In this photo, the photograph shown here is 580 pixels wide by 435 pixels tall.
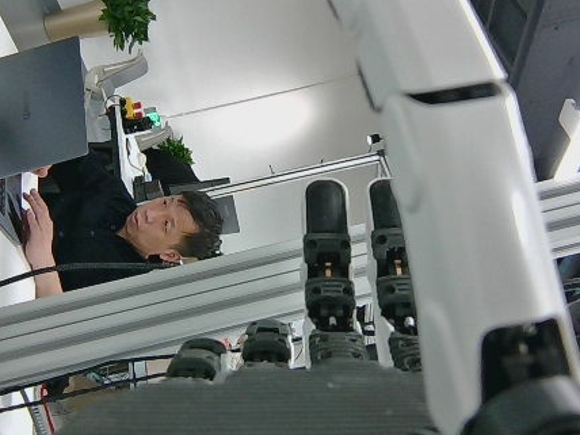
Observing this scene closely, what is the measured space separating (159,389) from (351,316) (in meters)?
0.119

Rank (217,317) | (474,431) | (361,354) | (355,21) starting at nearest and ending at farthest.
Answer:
(474,431) < (355,21) < (361,354) < (217,317)

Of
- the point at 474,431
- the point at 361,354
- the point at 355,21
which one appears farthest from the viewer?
the point at 361,354

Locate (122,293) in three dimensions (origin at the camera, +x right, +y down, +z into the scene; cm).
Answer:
(-13.7, 6.2, 51.3)

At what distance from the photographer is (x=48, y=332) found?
49.7 centimetres

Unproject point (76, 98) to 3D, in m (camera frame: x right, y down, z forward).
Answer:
(-0.415, -0.232, 1.207)

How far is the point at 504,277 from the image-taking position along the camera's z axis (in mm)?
96

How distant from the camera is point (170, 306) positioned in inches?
19.87

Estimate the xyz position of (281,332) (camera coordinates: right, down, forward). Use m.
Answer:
(-0.003, 0.042, 0.232)

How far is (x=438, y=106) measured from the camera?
0.339 ft

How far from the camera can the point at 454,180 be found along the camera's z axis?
0.101m

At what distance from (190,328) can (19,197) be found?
3.333ft

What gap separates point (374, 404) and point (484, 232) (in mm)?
38

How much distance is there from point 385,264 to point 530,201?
0.447 ft

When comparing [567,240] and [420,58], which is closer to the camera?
[420,58]

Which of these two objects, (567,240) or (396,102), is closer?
(396,102)

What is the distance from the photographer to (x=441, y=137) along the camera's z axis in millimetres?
102

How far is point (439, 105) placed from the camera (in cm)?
10.4

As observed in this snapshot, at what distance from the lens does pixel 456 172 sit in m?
0.101

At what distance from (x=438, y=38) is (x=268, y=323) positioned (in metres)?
0.154

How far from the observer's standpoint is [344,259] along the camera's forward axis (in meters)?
0.242

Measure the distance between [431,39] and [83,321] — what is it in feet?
1.487
